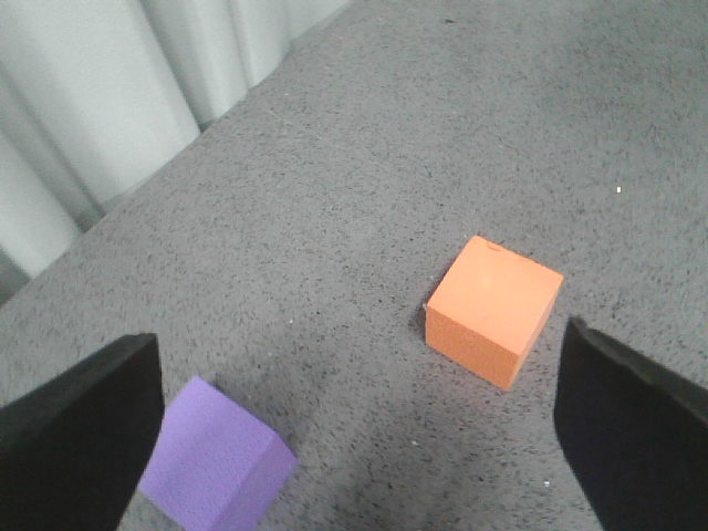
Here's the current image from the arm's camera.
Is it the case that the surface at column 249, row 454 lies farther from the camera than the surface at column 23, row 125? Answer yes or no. no
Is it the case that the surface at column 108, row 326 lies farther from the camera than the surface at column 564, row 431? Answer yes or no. yes
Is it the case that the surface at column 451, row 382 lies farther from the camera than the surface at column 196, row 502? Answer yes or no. yes
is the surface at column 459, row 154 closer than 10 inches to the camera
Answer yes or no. no
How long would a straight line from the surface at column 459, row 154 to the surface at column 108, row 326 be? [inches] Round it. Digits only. 12
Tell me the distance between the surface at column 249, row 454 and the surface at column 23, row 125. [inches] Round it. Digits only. 12
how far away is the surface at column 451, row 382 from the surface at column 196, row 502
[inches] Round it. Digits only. 7
